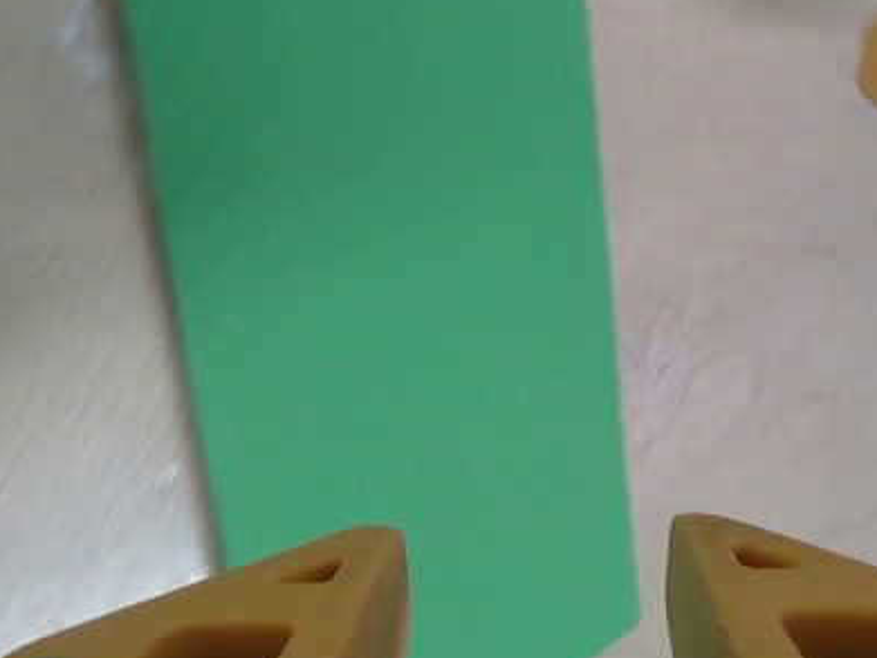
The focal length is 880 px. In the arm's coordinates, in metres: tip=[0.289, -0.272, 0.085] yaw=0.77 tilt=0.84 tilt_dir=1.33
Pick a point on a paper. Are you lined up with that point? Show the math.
Paper: pixel (355, 153)
Where the gripper would land if it went straight down: (244, 429)
Error right in the picture: about 0.020 m
Error up in the picture: about 0.046 m
Picture right, in the arm's axes = (cos(yaw), sin(yaw)) = (cos(0.77), sin(0.77)) = (0.718, 0.696)
Picture up, in the arm's axes = (-sin(yaw), cos(yaw)) = (-0.696, 0.718)
Move = error right * picture right + error up * picture up = 0.020 * (0.718, 0.696) + 0.046 * (-0.696, 0.718) = (-0.018, 0.047) m
New position = tip + move = (0.289, -0.272) + (-0.018, 0.047) = (0.271, -0.225) m
Distance to move = sqrt((-0.018)^2 + 0.047^2) = 0.050 m
Lined up (within 0.02 m)? 0.050 >= 0.02, so no
